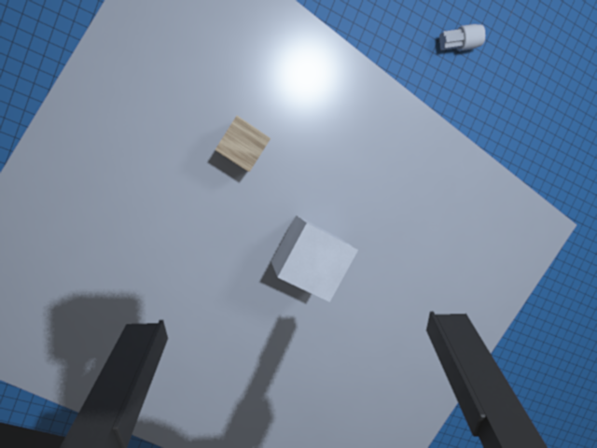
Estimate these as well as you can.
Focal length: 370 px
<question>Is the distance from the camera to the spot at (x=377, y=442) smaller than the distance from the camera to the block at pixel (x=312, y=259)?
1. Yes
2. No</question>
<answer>2.</answer>
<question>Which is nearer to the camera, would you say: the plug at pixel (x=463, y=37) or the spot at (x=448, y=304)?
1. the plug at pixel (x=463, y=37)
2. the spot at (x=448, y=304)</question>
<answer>1.</answer>
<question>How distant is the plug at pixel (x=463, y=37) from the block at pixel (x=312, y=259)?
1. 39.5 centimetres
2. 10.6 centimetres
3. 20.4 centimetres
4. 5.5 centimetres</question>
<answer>3.</answer>
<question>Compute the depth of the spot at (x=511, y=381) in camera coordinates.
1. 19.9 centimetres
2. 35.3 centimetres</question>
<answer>2.</answer>
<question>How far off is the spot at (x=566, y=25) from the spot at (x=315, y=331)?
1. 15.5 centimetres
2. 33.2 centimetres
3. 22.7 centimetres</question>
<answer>2.</answer>
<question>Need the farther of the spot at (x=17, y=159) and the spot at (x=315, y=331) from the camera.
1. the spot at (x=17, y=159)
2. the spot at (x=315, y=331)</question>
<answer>2.</answer>
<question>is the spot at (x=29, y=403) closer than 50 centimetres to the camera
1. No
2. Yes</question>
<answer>2.</answer>
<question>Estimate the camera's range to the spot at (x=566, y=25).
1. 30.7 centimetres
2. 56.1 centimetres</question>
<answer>1.</answer>
